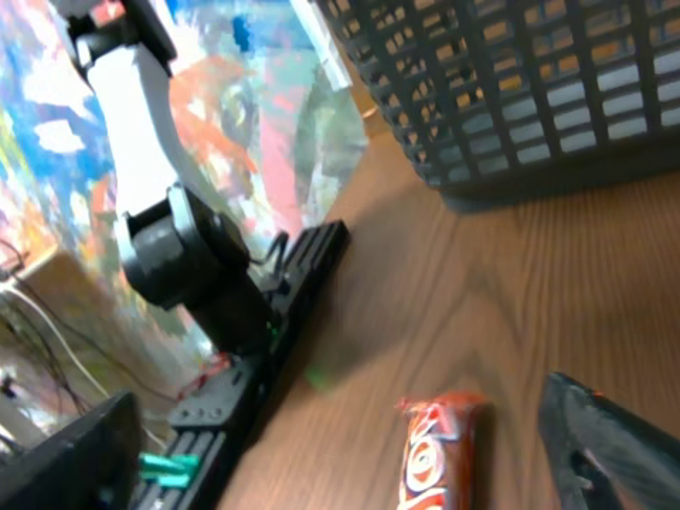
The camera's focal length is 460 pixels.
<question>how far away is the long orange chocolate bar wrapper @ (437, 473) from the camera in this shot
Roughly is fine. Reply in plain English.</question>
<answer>Close to 24 centimeters.</answer>
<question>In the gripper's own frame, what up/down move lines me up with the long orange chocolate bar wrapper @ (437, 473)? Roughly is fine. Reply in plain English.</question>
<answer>Shift 14 centimeters down.</answer>
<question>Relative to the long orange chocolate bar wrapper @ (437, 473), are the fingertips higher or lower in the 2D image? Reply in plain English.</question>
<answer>The fingertips are higher in the 2D image.</answer>
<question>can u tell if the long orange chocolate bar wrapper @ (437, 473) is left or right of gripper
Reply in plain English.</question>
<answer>My answer: right.</answer>
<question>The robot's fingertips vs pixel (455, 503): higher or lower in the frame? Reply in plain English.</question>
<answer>The robot's fingertips are higher in the frame.</answer>
